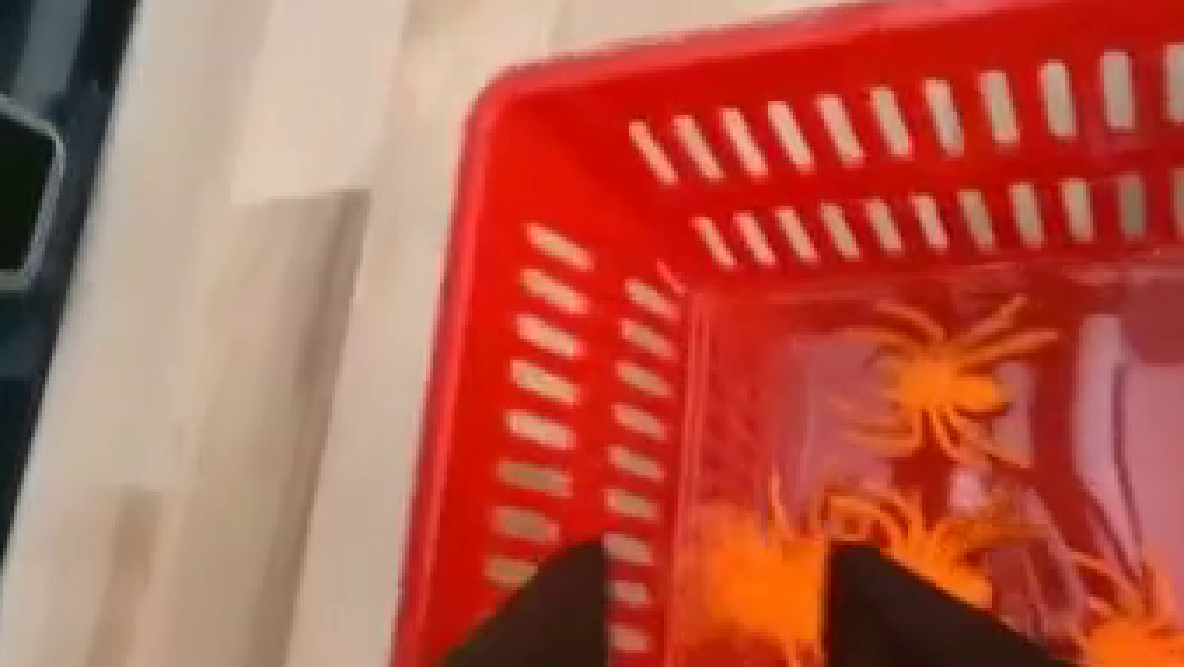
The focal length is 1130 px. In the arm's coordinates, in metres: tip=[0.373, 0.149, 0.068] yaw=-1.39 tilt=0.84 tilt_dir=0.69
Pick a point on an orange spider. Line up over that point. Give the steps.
Orange spider: pixel (773, 577)
Where the gripper would land: (920, 658)
Gap right in the image ≈ -0.022 m
Gap up in the image ≈ 0.014 m
Image right, in the arm's axes = (cos(yaw), sin(yaw)) = (cos(-1.39), sin(-1.39)) = (0.180, -0.984)
Image up, in the arm's axes = (-sin(yaw), cos(yaw)) = (0.984, 0.180)
Move = gap right * image right + gap up * image up = -0.022 * (0.180, -0.984) + 0.014 * (0.984, 0.180) = (0.010, 0.024) m
New position = tip + move = (0.373, 0.149) + (0.010, 0.024) = (0.383, 0.173) m
Distance to move = sqrt(0.010^2 + 0.024^2) = 0.026 m
Already lined up (within 0.02 m)? 0.026 >= 0.02, so no
